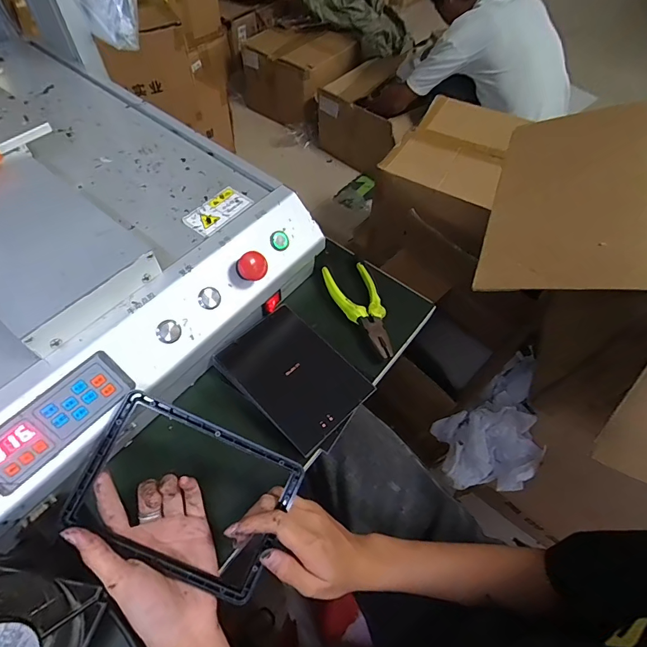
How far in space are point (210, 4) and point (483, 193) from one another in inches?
67.03

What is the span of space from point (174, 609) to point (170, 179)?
1.331 ft

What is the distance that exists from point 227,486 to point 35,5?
68.0 cm

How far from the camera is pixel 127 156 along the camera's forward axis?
0.458 m

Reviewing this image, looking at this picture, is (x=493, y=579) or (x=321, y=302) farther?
(x=321, y=302)

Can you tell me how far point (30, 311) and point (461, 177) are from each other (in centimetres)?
85.8

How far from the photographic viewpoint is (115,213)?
0.408 metres

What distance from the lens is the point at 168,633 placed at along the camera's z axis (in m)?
0.291

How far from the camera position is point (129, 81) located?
1.277 metres

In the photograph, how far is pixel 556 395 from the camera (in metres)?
0.545

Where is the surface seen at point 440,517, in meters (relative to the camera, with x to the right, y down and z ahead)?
(0.139, 0.230, 0.471)

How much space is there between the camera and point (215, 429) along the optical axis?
0.341 metres

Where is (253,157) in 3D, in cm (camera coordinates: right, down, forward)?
(-35.7, -84.9, 203.2)

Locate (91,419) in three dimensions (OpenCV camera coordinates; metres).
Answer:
(-0.191, 0.079, 0.327)

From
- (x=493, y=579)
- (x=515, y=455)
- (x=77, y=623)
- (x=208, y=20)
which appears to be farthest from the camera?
(x=208, y=20)

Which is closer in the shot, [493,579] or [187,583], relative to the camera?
[187,583]

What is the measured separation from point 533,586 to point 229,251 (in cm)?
43.0

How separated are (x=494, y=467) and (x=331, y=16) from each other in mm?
2154

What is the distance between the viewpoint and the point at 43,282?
32.5 cm

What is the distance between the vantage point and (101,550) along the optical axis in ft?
0.988

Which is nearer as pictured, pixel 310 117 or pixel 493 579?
pixel 493 579

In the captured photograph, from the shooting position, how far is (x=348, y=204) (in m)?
1.727

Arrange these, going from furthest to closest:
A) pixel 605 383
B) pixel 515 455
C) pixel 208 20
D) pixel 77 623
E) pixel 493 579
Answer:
pixel 208 20 → pixel 515 455 → pixel 605 383 → pixel 493 579 → pixel 77 623
